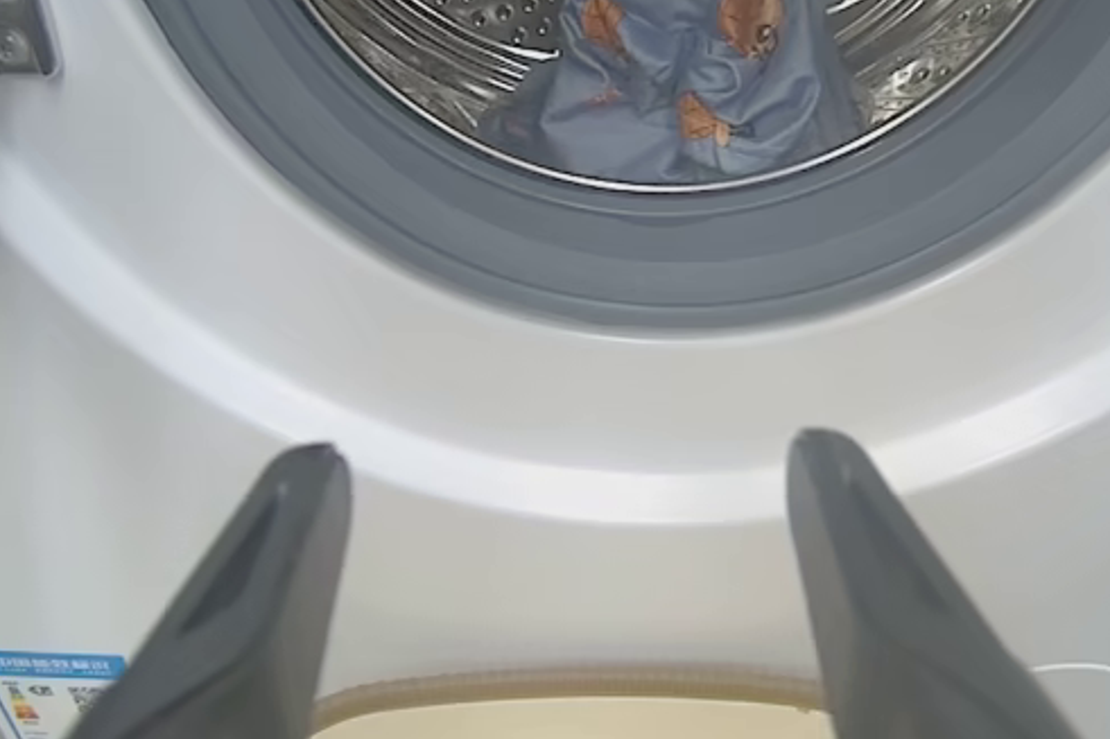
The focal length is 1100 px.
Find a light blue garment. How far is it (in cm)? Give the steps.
Location: (695, 84)
Opposite edges: (536, 68), (842, 68)
Size in the image = 842 - 536 = 306 px
Actual size ~ 13.2 cm
Depth = focal length * actual size / size in the image = 1100 * 13.2 / 306 = 47.5 cm
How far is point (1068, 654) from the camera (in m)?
0.449
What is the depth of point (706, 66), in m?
0.456
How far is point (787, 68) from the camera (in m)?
0.455
